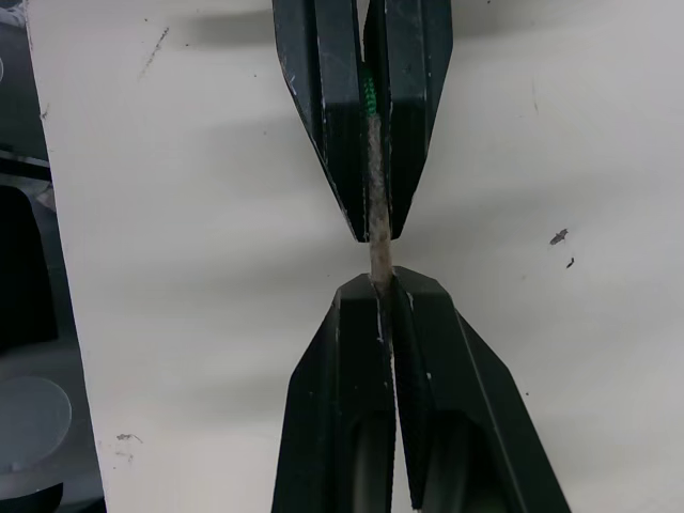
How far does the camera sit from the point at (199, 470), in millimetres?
133

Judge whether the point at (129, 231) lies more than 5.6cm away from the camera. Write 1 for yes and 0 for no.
1

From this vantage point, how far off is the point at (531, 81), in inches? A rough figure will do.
6

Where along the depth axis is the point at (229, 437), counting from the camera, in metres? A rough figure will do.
0.13

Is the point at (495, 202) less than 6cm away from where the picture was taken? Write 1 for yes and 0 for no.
0

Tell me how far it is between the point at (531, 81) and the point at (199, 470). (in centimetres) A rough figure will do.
17

